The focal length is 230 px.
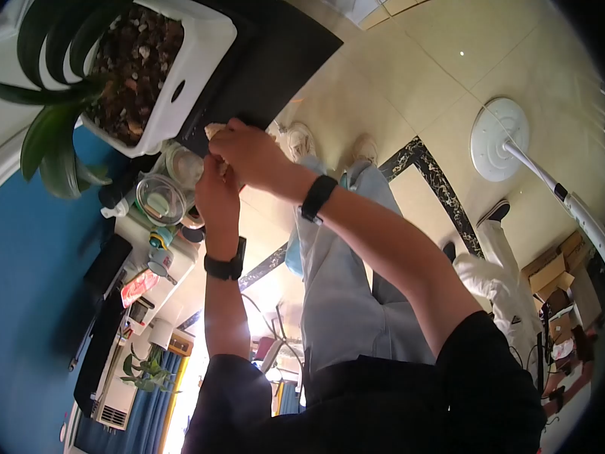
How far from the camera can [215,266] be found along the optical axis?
32.2 cm

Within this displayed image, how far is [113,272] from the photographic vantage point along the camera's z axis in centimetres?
61.1

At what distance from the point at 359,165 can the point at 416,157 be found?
0.297 meters

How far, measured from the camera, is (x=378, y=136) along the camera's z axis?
88.2 centimetres

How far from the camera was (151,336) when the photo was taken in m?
2.470

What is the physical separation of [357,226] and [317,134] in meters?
0.746

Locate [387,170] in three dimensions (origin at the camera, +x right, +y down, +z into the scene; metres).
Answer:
(0.383, -0.251, 0.966)

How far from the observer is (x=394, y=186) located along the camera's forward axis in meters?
1.001

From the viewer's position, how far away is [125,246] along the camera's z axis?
0.649m

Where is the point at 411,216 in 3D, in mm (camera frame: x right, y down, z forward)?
(552, -53, 1086)

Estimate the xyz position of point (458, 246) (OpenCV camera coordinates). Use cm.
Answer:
(96.7, 11.8, 119.3)

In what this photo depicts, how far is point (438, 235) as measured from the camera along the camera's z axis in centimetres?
112.1

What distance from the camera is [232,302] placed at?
13.11 inches

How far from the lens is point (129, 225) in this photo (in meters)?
0.618

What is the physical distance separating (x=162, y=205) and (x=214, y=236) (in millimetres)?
191

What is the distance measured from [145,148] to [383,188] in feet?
2.533
